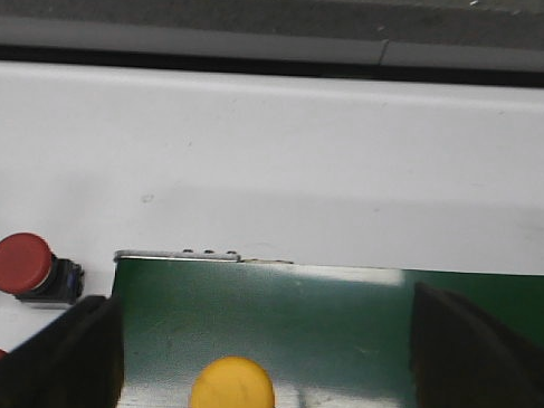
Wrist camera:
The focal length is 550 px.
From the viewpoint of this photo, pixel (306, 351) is 320 mm away.
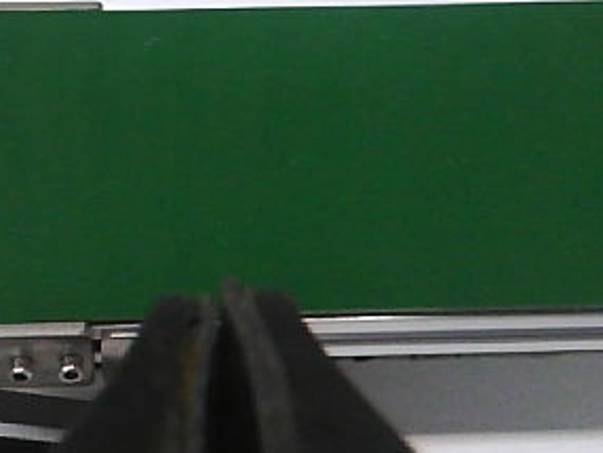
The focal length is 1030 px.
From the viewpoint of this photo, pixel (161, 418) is 89 mm away.
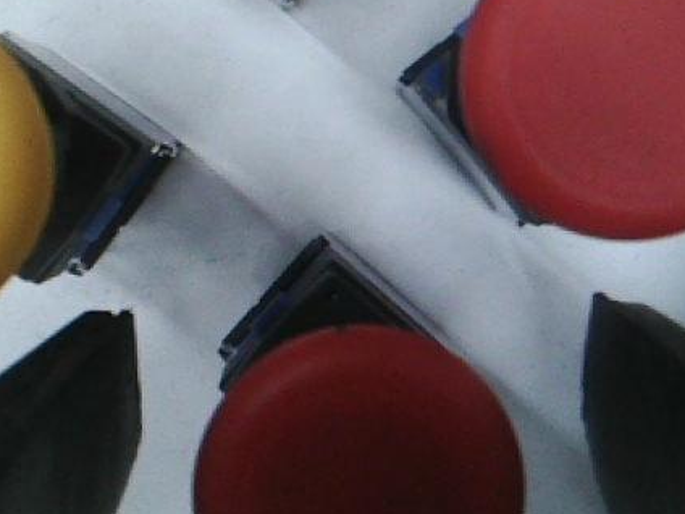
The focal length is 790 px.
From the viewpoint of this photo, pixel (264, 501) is 92 mm away.
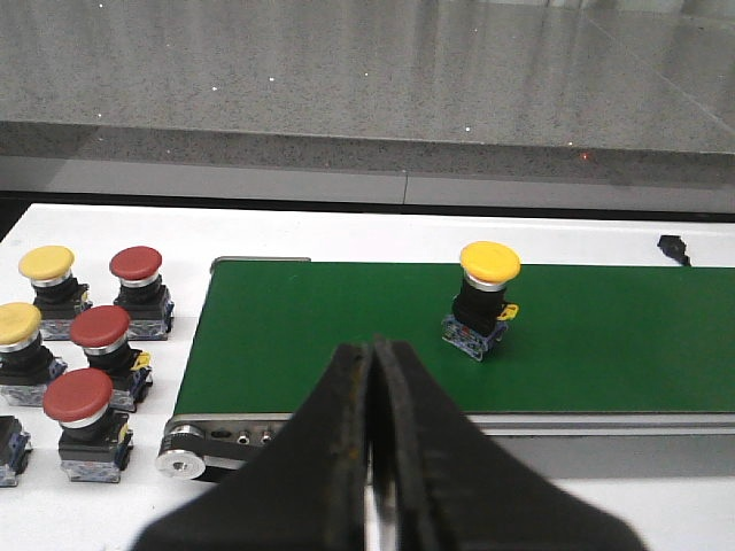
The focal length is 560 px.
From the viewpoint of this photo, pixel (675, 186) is 641 mm away.
